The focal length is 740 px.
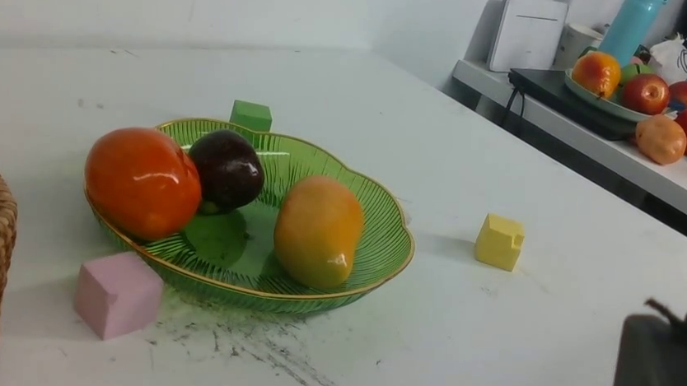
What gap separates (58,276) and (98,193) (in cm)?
5.7

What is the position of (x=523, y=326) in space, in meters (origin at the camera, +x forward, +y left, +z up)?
(0.609, -0.148, -0.110)

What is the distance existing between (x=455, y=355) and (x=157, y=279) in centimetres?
22.2

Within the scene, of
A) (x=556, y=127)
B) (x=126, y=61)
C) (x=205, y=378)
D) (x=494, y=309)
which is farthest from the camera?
(x=556, y=127)

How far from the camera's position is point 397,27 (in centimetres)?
122.7

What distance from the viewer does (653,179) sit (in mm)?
1195

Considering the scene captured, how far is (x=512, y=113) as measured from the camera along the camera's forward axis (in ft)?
4.589

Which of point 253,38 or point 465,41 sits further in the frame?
point 465,41

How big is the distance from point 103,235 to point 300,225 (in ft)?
0.451

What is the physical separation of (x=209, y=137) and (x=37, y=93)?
0.224 meters

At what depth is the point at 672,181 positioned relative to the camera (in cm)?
117.5

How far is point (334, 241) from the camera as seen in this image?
51.2cm

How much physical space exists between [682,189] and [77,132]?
92.4 cm

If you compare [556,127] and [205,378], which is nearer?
[205,378]

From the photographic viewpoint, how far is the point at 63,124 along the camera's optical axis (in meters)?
0.657

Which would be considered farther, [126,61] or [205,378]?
[126,61]

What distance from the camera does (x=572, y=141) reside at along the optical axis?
1292mm

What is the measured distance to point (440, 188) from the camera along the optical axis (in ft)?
2.615

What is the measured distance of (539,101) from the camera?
4.430 feet

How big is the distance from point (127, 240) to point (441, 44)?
0.973 metres

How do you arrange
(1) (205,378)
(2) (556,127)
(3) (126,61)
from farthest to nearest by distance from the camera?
(2) (556,127)
(3) (126,61)
(1) (205,378)

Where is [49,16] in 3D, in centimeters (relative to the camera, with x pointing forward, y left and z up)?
(79.9, 30.8, 18.6)

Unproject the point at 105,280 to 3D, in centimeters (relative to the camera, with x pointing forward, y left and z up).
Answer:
(43.7, 13.6, -5.0)
